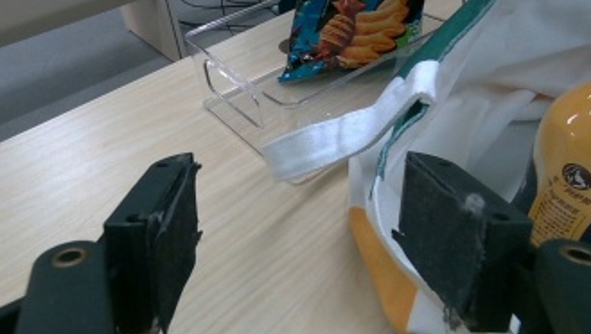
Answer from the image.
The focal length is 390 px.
Which sits further from the lens, the surface at x=103, y=40 or the surface at x=478, y=88? Use a full sentence. -> As for the surface at x=478, y=88 and the surface at x=103, y=40, the farther away is the surface at x=103, y=40.
How far off is the surface at x=139, y=110 from whoever took this picture? Use a full sentence. -> From the lens, the surface at x=139, y=110 is about 39.6 centimetres away.
In this picture, how far from the camera is the surface at x=207, y=236? Use a full sentence. -> In camera coordinates, the surface at x=207, y=236 has a depth of 28.4 centimetres.
What's the depth to the surface at x=530, y=316? Use a full sentence. -> From the viewpoint of this photo, the surface at x=530, y=316 is 6.9 centimetres away.
So how far is the surface at x=103, y=40 from the surface at x=530, y=316? Use a full sentence. -> A straight line from the surface at x=103, y=40 to the surface at x=530, y=316 would be 223.3 centimetres long.
Quick sanity check: the surface at x=502, y=45 more than 50 centimetres out from the camera? -> Nope.
Distance of the surface at x=449, y=6 from the lens? Use a full sentence. -> The depth at the surface at x=449, y=6 is 53.6 centimetres.
